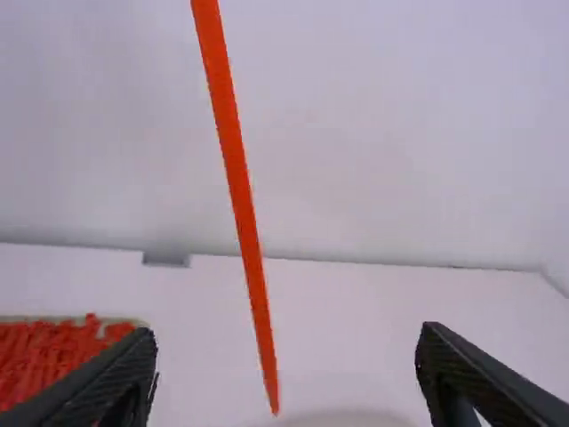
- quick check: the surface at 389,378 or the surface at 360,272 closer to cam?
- The surface at 389,378 is closer.
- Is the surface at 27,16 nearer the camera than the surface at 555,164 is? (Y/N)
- Y
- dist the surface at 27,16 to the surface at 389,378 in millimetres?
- That's roughly 573mm.
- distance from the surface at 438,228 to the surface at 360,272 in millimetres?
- They're about 184mm apart.
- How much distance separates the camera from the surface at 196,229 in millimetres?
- I'd estimate 537mm.
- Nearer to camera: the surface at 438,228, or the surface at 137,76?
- The surface at 137,76 sits closer.
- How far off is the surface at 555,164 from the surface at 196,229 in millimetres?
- Best guess: 652mm.
